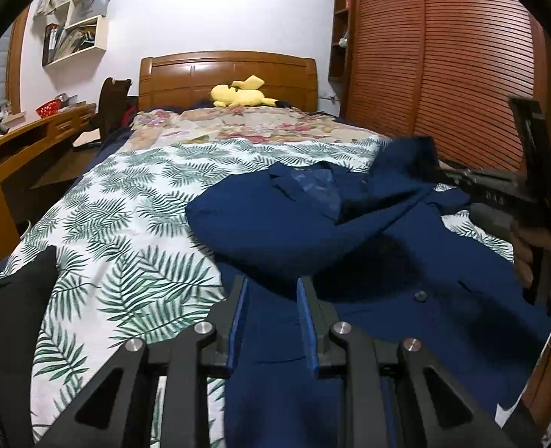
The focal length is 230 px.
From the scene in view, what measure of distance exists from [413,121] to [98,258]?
4.631 ft

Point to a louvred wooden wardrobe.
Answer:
[447, 66]

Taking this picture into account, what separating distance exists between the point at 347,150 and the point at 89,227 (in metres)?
0.862

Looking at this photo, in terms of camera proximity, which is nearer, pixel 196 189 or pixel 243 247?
pixel 243 247

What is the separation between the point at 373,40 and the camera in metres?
1.124

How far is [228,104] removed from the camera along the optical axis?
1433 millimetres

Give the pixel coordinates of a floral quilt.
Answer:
[254,127]

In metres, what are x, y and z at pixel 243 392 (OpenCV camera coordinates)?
(-0.026, 0.134, 0.149)

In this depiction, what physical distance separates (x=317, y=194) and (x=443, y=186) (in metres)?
0.480

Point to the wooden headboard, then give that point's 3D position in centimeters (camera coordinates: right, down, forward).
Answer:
(224, 70), at (-39.2, -117.8, 147.3)

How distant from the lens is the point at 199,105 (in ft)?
4.595

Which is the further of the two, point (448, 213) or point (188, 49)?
point (188, 49)

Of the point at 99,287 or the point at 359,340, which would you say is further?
the point at 99,287

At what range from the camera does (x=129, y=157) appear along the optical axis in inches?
27.90

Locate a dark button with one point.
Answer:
(421,296)

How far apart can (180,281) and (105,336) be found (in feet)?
0.401

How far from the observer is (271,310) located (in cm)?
23.2

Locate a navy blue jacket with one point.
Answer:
(315, 237)

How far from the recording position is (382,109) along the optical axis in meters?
1.251

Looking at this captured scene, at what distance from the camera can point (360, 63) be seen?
51.99 inches

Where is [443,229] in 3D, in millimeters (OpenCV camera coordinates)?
(349, 12, 391)

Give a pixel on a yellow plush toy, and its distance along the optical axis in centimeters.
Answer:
(241, 93), 146.3 centimeters

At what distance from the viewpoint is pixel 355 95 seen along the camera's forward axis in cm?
147.7
